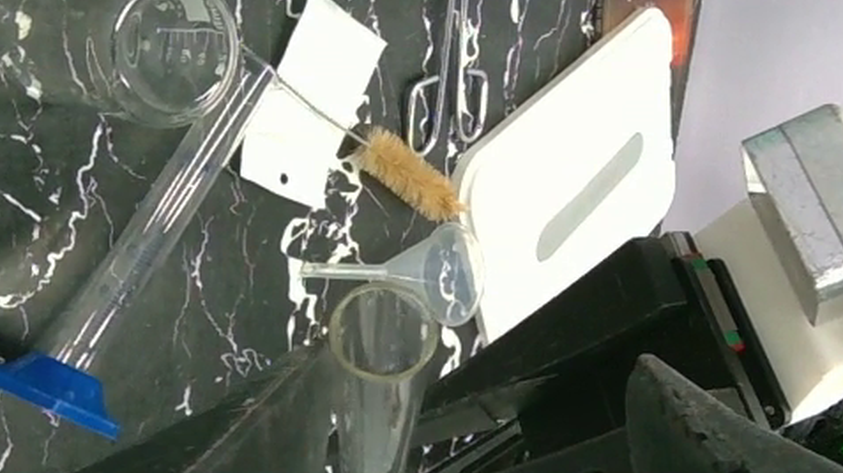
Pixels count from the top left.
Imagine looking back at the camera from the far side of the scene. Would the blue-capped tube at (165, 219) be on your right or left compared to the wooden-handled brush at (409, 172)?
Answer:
Right.
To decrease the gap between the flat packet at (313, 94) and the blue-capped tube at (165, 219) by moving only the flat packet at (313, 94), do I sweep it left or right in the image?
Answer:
Left.
